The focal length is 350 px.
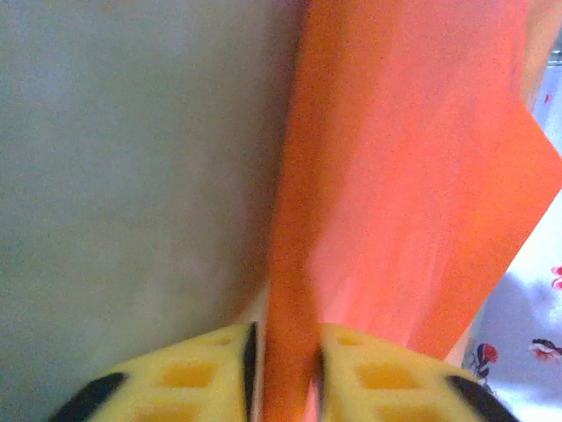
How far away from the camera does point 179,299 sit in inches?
3.15

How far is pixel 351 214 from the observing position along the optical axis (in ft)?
0.41

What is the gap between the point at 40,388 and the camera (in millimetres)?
61

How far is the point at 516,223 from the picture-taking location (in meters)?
0.24

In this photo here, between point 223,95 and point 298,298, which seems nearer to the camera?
point 223,95

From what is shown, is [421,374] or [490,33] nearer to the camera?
[421,374]

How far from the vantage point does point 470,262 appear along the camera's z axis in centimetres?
24.5

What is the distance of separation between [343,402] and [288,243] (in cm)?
4.8

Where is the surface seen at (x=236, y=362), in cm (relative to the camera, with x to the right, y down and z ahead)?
(-0.9, 3.1, 7.1)

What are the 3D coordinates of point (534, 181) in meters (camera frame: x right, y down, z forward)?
(0.179, -0.021, 0.242)

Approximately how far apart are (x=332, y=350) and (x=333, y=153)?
57 mm

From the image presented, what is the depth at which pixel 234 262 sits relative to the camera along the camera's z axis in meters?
0.09

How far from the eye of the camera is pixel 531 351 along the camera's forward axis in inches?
22.95

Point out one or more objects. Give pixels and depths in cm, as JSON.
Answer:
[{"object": "paper", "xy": [395, 176], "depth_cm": 14.3}]

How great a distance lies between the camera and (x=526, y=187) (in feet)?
0.79

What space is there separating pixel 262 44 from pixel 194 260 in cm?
5.4

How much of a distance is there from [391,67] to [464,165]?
0.12 meters

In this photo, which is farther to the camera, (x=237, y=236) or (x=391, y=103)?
(x=391, y=103)
